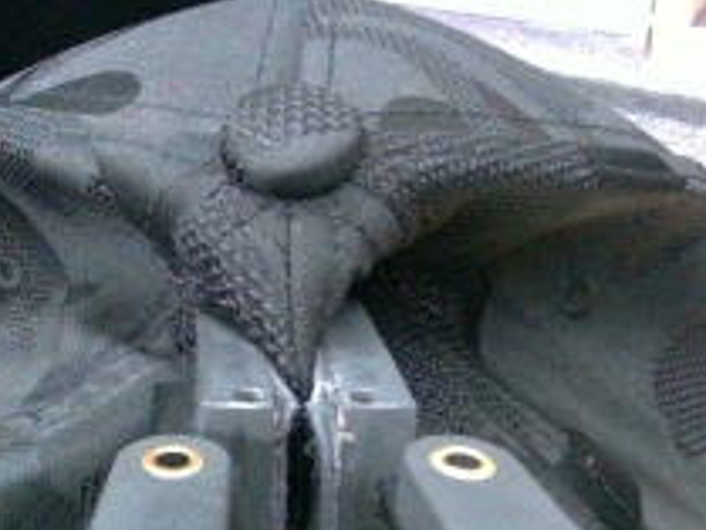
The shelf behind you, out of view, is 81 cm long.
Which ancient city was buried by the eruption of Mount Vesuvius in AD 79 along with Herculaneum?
Pompeii was buried by that eruption along with Herculaneum.
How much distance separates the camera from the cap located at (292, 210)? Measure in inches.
That's 3.9 in.
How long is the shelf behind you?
81 cm
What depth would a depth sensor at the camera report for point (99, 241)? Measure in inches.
Roughly 4.7 in from the viewpoint.
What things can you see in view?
I can see a dark grey patterned cap with a round button, my grey gripper jaws, and two grey parts with gold-coloured rings around dark holes.
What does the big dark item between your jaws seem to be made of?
It seems to be made of fabric.
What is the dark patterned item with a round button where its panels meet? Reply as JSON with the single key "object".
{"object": "cap"}
